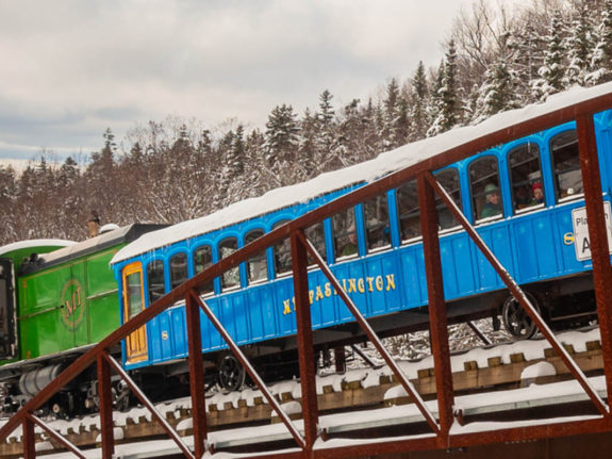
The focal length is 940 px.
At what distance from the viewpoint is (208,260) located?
14.4 metres

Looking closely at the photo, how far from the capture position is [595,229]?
501 centimetres

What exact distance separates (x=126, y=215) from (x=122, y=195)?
12.5 ft

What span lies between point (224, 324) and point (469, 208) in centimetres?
512

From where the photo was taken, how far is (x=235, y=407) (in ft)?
37.0

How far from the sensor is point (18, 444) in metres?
15.5

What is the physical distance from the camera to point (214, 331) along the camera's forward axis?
46.9 ft

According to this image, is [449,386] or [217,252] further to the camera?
[217,252]

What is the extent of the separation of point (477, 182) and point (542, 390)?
501cm

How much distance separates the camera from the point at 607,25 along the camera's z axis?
32311 mm

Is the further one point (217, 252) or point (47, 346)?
point (47, 346)

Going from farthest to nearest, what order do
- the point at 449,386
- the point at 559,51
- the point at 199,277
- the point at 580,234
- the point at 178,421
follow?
1. the point at 559,51
2. the point at 178,421
3. the point at 580,234
4. the point at 199,277
5. the point at 449,386

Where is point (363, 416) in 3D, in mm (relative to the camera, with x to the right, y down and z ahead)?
(422, 1373, 6854)

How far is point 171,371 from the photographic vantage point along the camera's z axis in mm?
15581

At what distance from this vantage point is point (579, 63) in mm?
32126

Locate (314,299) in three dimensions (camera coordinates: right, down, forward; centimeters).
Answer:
(12, 94, 1261)

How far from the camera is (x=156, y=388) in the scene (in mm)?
17897

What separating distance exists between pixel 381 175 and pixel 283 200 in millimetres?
2035

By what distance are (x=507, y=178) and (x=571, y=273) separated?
1375 mm

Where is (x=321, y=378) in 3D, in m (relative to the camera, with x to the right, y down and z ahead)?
(0.19, 1.75, 11.01)

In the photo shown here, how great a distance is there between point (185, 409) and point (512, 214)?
514 cm

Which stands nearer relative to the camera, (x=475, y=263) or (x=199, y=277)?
(x=199, y=277)

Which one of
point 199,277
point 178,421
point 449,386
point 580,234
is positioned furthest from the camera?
point 178,421
